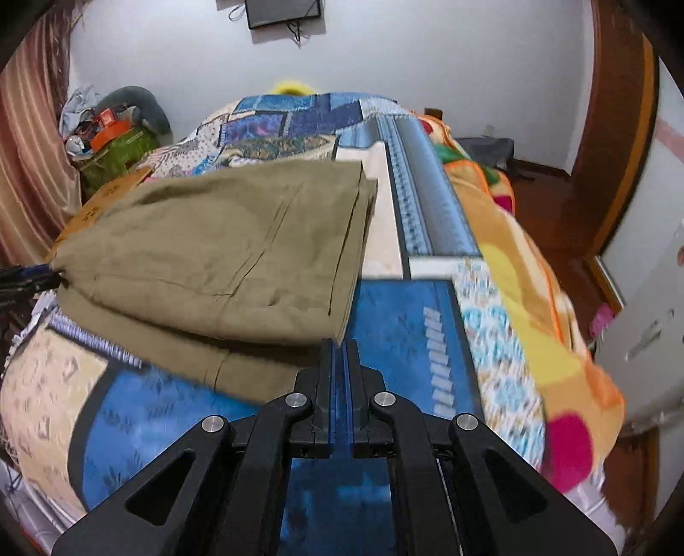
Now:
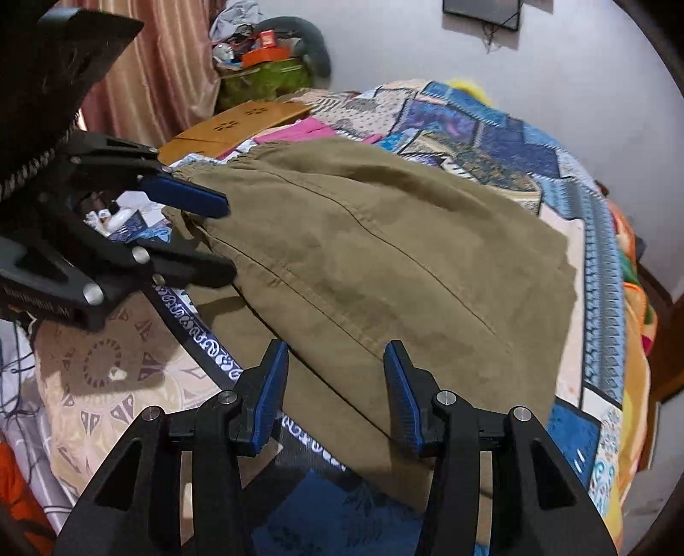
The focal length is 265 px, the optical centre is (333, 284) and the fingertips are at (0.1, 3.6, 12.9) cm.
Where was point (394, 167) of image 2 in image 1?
[170, 185]
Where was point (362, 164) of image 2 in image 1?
[148, 193]
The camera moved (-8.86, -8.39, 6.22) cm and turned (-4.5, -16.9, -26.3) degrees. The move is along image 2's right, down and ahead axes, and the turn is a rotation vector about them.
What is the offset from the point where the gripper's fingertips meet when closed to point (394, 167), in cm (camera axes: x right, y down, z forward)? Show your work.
Match in image 1: (170, 185)
Lens distortion: too large to triangulate
Estimated depth ~ 18.0 cm
Right of the camera ~ 4.5 cm
Down from the camera ~ -8.7 cm
From the fingertips = (right, down, depth) - fingertips = (4.5, -8.7, 18.0) - (0.1, 3.6, 12.9) = (4.4, -12.3, 5.1) cm
Would closing now pinch that exact spot? no
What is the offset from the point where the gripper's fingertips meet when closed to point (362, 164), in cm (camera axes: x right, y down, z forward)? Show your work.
Match in image 1: (148, 193)
Lens distortion: too large to triangulate
Estimated depth ~ 18.1 cm
Right of the camera ~ 2.1 cm
Down from the camera ~ -8.8 cm
From the fingertips = (right, down, depth) - fingertips = (2.1, -8.8, 18.1) - (0.1, 3.6, 12.9) = (2.0, -12.4, 5.2) cm
Would closing now pinch that exact spot? no
